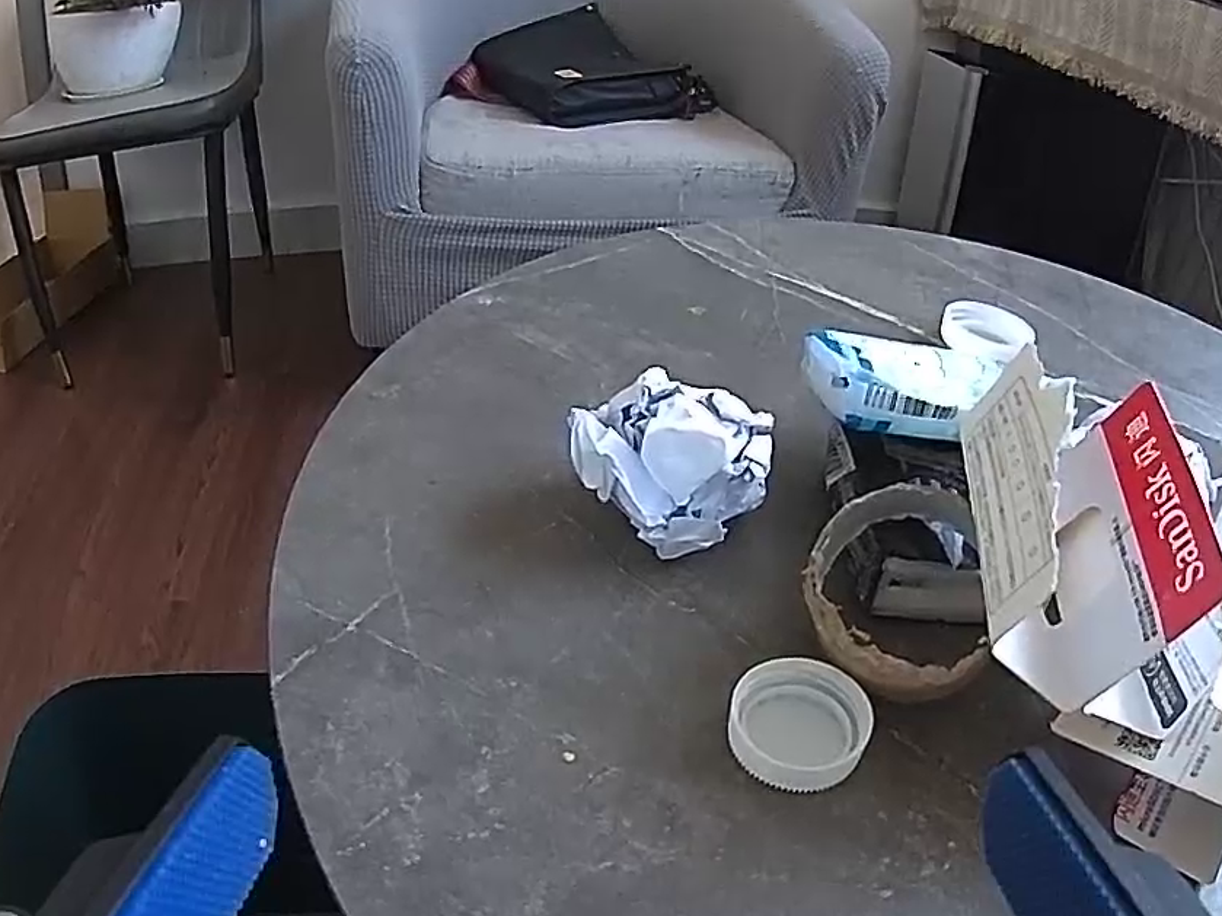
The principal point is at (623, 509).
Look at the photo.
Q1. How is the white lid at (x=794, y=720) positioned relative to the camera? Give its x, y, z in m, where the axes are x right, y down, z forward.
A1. 0.038, 0.049, 0.191

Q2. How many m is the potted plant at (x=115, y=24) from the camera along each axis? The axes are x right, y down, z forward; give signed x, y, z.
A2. -0.731, -0.685, 1.009

